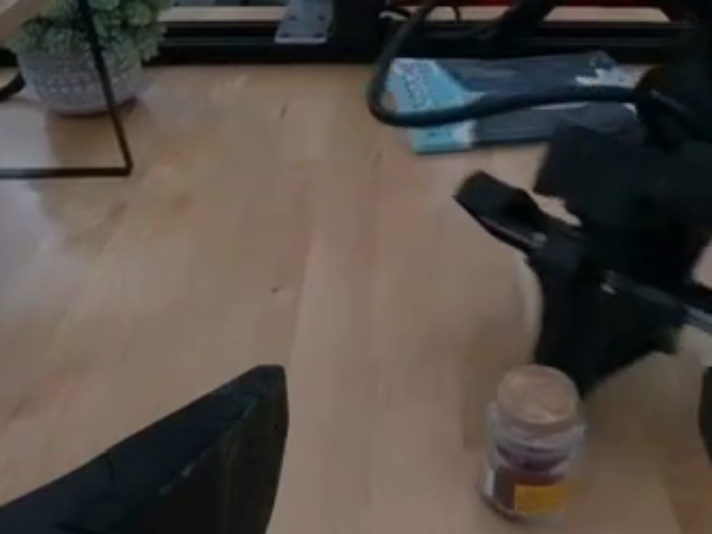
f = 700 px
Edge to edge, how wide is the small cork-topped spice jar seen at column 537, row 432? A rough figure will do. 3 centimetres.
